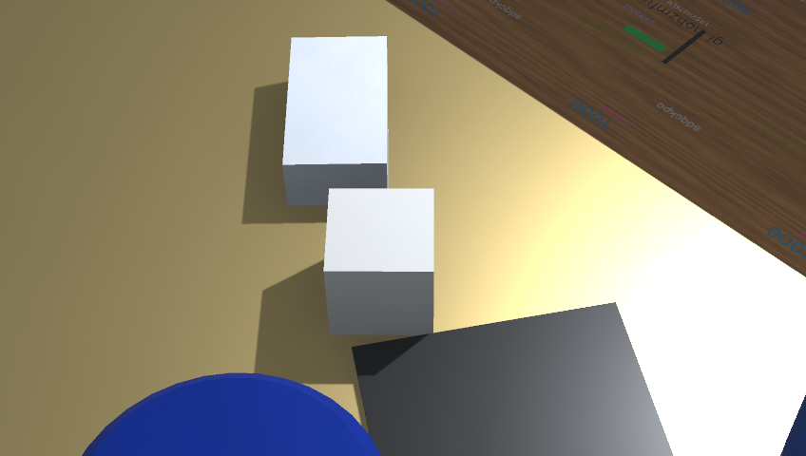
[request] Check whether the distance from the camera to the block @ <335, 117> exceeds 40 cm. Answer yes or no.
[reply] yes
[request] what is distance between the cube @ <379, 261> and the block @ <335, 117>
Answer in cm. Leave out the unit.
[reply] 8
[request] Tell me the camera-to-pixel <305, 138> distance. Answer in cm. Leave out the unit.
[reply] 47
